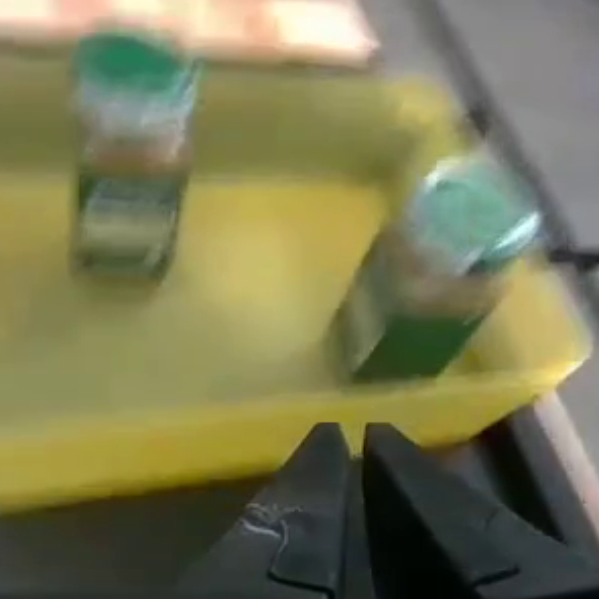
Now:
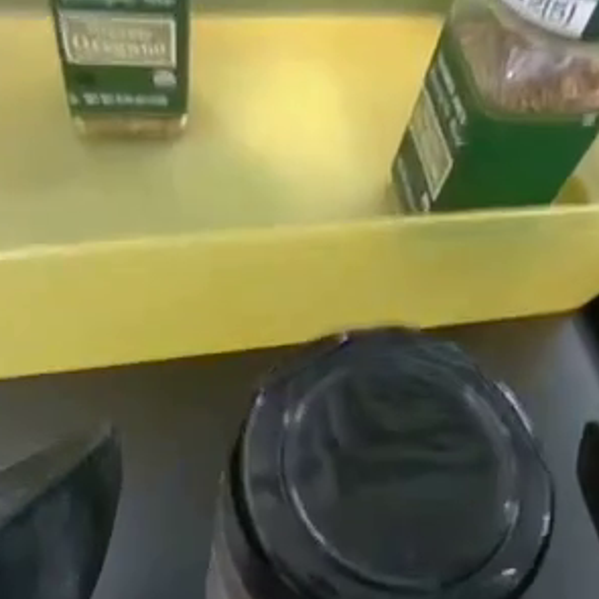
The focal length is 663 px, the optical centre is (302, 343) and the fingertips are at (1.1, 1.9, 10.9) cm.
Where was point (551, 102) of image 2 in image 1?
[445, 308]
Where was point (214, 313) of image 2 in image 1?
[195, 462]
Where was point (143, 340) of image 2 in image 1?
[138, 481]
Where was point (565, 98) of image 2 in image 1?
[455, 306]
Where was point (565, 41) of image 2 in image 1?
[455, 276]
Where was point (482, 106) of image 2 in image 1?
[398, 306]
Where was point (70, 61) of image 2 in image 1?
[85, 240]
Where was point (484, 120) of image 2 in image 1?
[399, 317]
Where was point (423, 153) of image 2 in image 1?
[356, 324]
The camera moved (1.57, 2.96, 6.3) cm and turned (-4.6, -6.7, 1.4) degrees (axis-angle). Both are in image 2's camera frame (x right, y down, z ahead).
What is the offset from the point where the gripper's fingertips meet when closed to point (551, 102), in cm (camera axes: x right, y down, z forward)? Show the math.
Match in image 1: (445, 308)
Lens distortion: small
Corrected for the turn = (445, 308) rotated by (4.6, 6.7, -1.4) degrees = (529, 248)
Disparity in y = 248 - 102 = 146 px
Pixels from centre = 248 - 343 = -95 px
Depth = (focal length * move down - pixels from centre * move ahead) / disparity = (663 * 2.96 - (-95) * 6.3) / 146 = (1962.48 - (-598.5)) / 146 = 2560.98 / 146 = 17.5 cm
Right of the camera = (x - centre x) * depth / focal length = (551 - 302) * 17.5 / 663 = 6.6 cm
Down from the camera = (y - centre y) * depth / focal length = (102 - 343) * 17.5 / 663 = -6.4 cm
Offset = (right, down, depth) - fingertips = (6.6, -6.4, 17.5) - (1.1, 1.9, 10.9) = (5.5, -8.3, 6.6) cm
If I closed now, would that point be between the fingertips? no
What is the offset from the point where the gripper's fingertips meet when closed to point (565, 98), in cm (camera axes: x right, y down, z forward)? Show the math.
Match in image 1: (455, 306)
Lens distortion: small
Corrected for the turn = (455, 306) rotated by (4.6, 6.7, -1.4) degrees = (539, 245)
Disparity in y = 245 - 98 = 147 px
Pixels from centre = 245 - 343 = -98 px
Depth = (focal length * move down - pixels from centre * move ahead) / disparity = (663 * 2.96 - (-98) * 6.3) / 147 = (1962.48 - (-617.4)) / 147 = 2579.88 / 147 = 17.6 cm
Right of the camera ≈ 7.1 cm
Down from the camera ≈ -6.6 cm
Offset = (right, down, depth) - fingertips = (7.1, -6.6, 17.6) - (1.1, 1.9, 10.9) = (6.0, -8.5, 6.7) cm
If I closed now, would that point be between the fingertips? no
